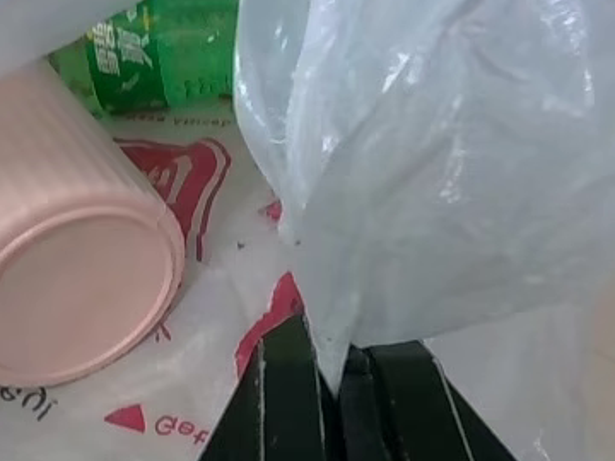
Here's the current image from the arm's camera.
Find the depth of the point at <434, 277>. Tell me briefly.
90 mm or so.
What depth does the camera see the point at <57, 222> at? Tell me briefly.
Estimated at 157 mm.
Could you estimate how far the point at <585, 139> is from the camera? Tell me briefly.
The depth is 95 mm.
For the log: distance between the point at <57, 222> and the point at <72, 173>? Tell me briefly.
Straight line: 14 mm.
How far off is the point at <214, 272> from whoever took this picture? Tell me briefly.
Close to 209 mm.
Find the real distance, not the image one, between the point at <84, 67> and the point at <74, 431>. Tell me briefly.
Straight line: 146 mm.
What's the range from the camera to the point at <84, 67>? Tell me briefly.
It's 262 mm away.
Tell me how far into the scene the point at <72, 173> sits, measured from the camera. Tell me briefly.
Around 164 mm.
